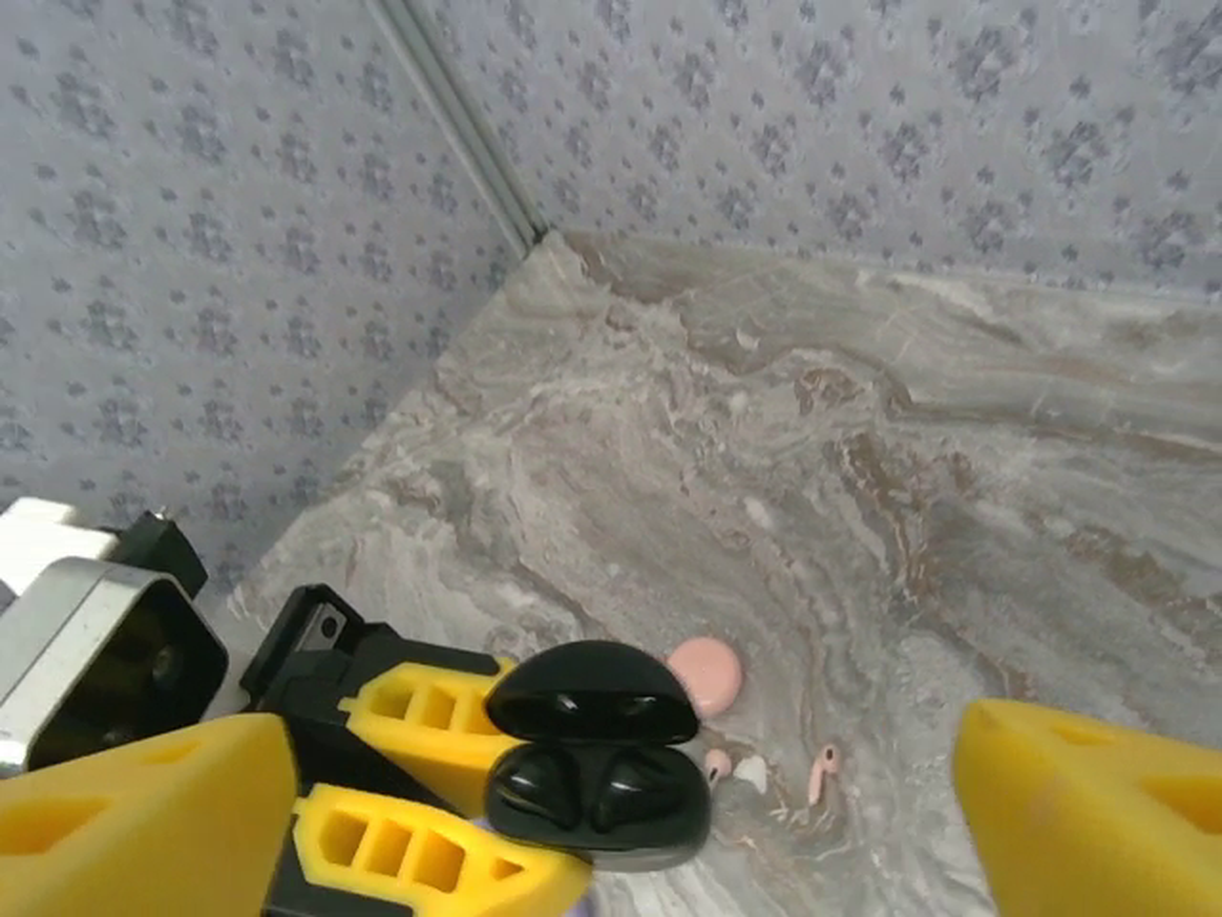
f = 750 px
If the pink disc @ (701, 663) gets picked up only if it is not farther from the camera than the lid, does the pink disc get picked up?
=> no
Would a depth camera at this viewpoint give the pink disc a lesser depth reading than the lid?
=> no
